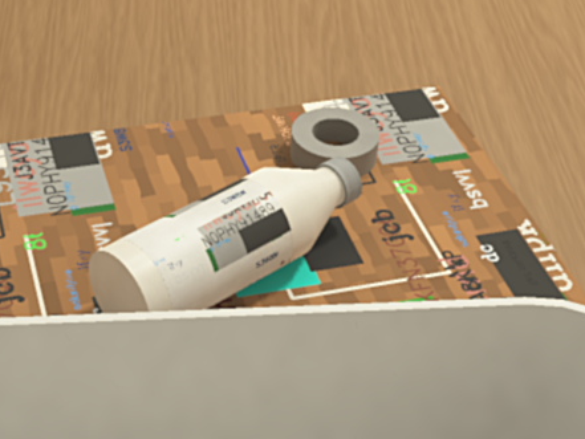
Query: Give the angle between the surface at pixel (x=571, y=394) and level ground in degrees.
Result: 90°
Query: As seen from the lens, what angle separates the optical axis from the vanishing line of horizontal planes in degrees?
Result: 39°
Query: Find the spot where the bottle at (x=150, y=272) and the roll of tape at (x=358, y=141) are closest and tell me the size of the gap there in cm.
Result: 2.6 cm
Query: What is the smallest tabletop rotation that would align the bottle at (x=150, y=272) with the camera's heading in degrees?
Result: 45°
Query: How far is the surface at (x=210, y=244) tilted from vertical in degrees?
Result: 53°
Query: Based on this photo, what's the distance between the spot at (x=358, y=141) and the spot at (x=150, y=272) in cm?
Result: 22.2 cm
